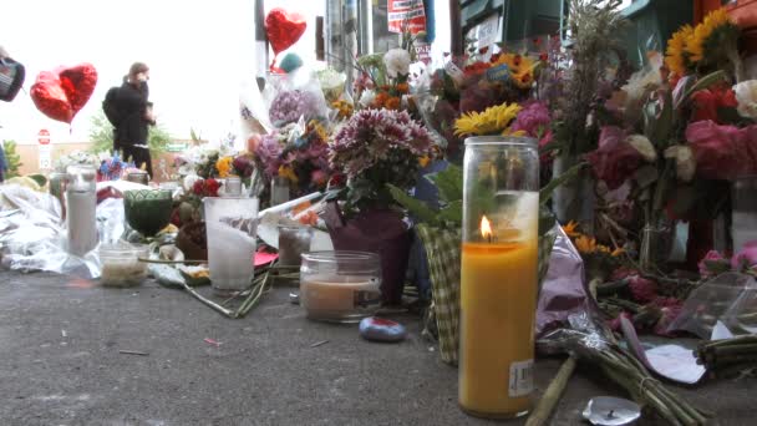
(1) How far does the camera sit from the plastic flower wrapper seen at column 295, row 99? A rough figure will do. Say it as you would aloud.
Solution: Three hundred thirty-five centimetres.
